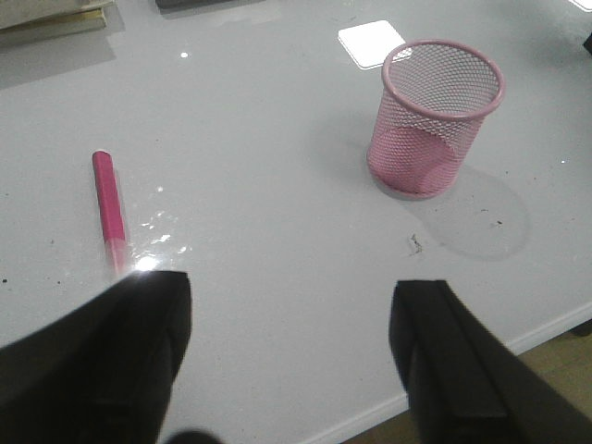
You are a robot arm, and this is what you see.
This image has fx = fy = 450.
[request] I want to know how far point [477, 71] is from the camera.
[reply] Approximately 352 millimetres.
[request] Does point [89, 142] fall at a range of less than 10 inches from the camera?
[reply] No.
